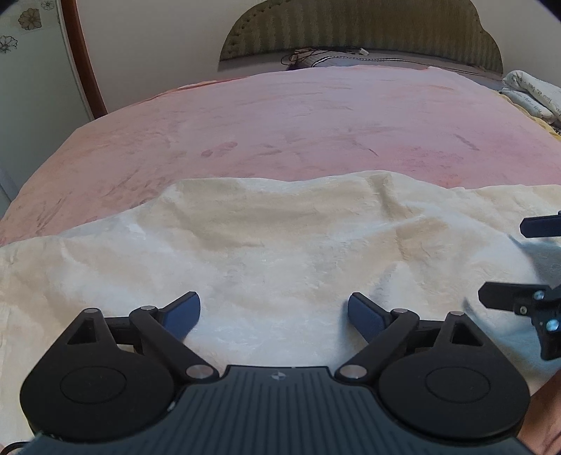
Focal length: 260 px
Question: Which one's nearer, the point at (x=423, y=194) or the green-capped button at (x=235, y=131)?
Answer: Can't see any green-capped button.

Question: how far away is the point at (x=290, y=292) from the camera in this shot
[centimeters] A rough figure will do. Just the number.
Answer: 16

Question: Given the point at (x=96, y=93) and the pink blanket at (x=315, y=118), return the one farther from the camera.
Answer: point at (x=96, y=93)

